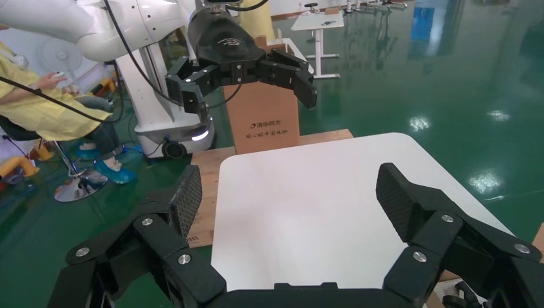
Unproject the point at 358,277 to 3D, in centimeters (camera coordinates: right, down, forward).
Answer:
(15.0, 21.3, 49.4)

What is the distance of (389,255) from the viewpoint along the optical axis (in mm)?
524

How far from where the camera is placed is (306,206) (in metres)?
0.646

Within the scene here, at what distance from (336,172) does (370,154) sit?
5.18 inches

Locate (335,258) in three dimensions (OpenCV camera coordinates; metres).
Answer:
(0.118, 0.192, 0.529)

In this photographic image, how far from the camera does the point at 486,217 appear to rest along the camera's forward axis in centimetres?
57.1

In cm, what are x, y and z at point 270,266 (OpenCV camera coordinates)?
(-0.7, 20.6, 52.7)

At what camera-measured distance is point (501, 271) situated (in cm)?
8.6

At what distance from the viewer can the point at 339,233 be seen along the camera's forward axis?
1.886ft

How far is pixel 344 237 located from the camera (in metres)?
0.566

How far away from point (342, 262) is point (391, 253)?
95mm

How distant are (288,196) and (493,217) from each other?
42.9 cm

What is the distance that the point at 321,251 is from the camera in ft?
1.786

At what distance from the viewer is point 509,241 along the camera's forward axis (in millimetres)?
88

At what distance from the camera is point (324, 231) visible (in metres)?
0.582
